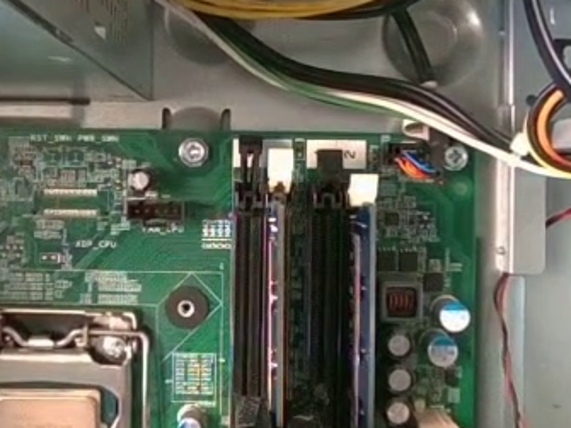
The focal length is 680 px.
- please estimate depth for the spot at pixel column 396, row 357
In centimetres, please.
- 18.4 centimetres.
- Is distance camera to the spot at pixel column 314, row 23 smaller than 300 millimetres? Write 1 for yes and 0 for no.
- 1
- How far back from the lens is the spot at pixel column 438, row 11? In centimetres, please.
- 19.9 centimetres.
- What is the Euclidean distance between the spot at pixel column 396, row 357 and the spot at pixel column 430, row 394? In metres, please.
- 0.014 metres.
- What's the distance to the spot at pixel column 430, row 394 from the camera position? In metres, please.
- 0.186 metres.
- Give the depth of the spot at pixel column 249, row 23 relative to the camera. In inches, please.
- 7.4 inches.
